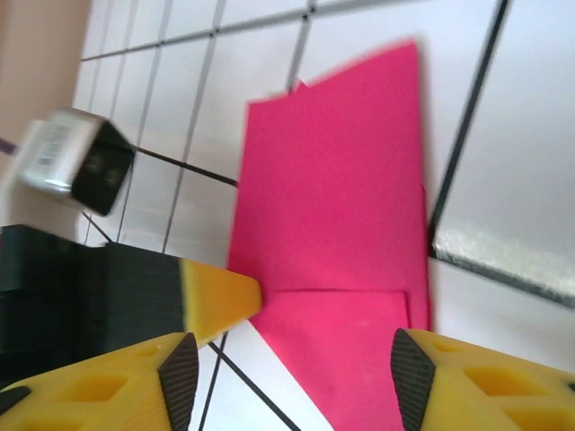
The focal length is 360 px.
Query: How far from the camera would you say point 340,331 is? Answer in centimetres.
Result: 14.8 cm
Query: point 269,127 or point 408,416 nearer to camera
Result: point 408,416
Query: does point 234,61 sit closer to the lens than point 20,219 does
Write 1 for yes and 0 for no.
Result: 0
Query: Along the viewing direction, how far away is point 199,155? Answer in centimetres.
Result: 25.6 cm
